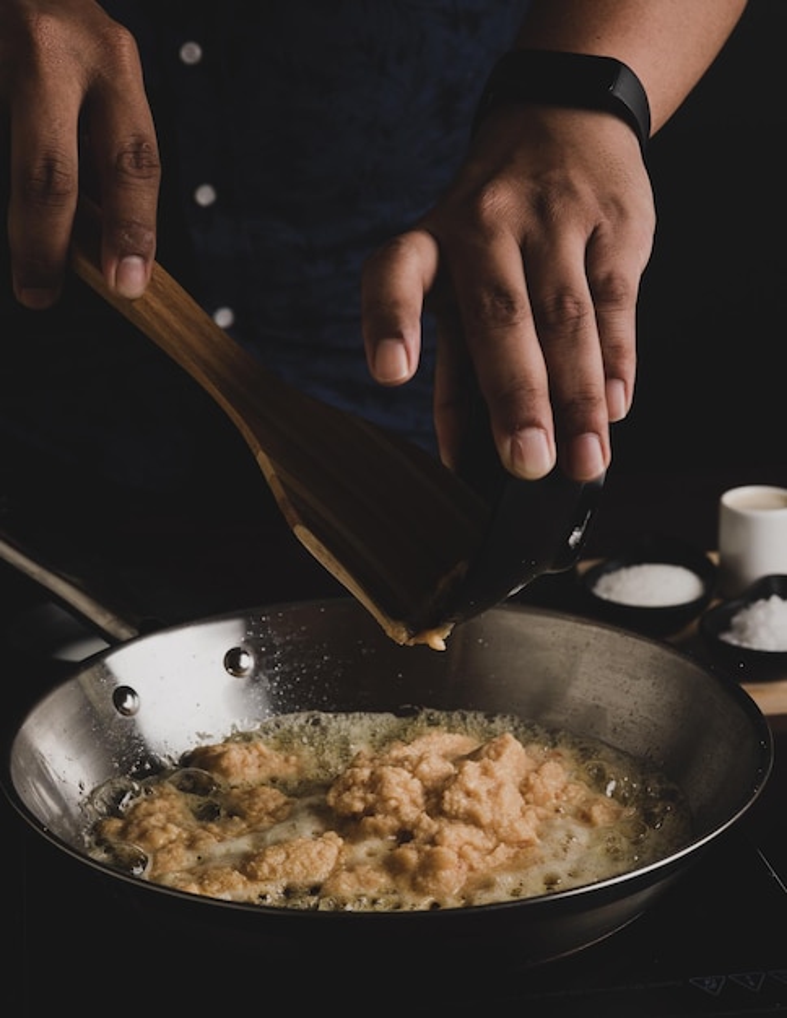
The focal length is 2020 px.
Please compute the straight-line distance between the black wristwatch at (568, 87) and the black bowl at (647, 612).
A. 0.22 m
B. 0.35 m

B

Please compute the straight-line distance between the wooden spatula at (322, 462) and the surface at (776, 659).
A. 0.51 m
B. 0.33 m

B

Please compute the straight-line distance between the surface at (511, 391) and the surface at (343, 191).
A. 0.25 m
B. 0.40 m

B

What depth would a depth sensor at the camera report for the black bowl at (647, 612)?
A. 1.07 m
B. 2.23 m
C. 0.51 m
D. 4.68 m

A

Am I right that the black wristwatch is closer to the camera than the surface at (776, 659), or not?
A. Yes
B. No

A

